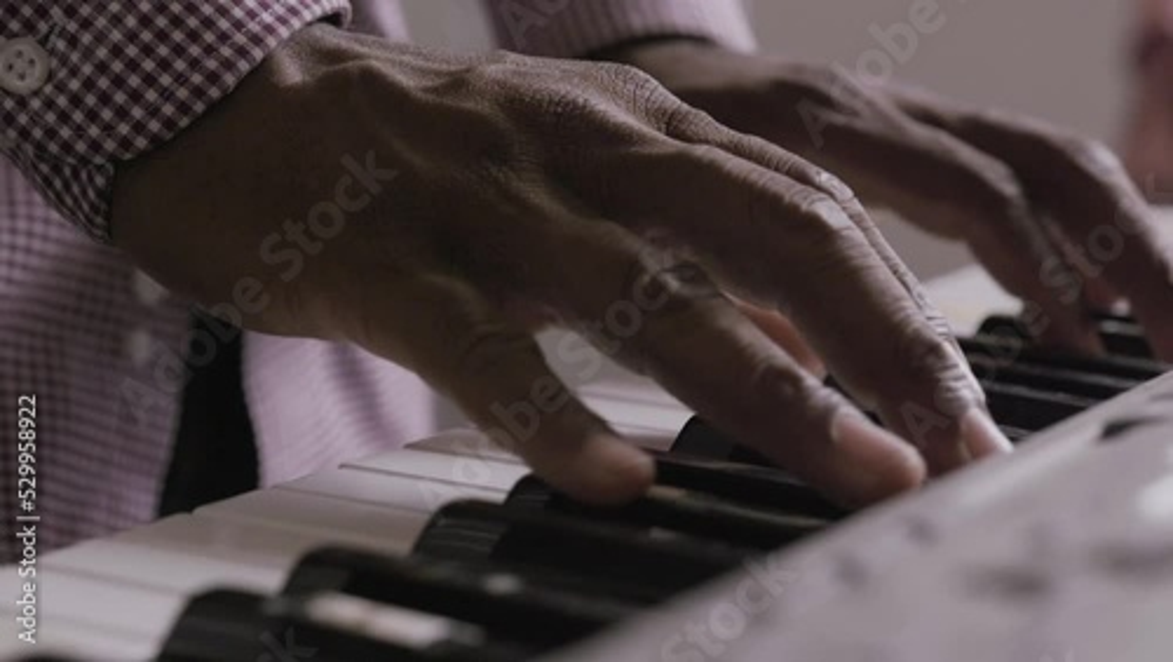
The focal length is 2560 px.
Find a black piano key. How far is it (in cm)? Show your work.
Location: (458, 592)
Edges: (294, 569), (627, 616)
Apparent size = sqrt((627 - 294)**2 + (616 - 569)**2) = 336 px
Actual size ~ 6.0 cm
Depth = focal length * actual size / apparent size = 2560 * 6.0 / 336 = 45.7 cm
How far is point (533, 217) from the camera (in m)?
0.547
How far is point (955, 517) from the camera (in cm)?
46.9
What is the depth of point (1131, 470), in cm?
49.0
